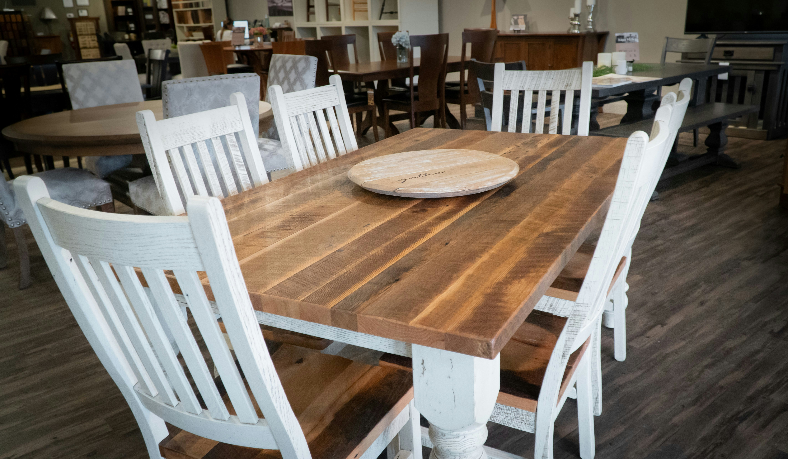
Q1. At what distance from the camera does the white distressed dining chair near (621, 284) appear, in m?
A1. 2.45 m

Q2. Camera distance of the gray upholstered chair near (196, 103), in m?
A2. 3.33 m

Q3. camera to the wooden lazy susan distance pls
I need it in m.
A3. 2.23 m

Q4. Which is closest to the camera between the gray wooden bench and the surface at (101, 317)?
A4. The surface at (101, 317)

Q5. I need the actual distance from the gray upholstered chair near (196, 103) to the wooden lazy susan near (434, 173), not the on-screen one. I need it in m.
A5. 1.52 m

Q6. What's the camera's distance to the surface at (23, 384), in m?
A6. 2.66 m

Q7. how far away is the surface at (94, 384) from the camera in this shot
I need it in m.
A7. 2.64 m

